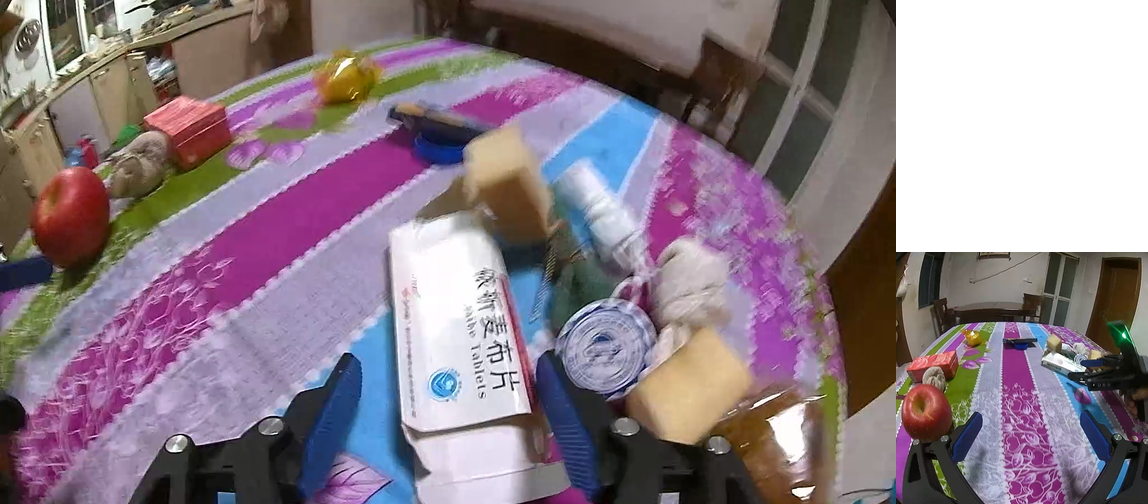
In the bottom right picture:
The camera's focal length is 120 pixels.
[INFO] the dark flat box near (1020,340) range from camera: 35 cm.
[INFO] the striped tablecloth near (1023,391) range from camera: 21 cm.
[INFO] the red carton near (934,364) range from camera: 20 cm.
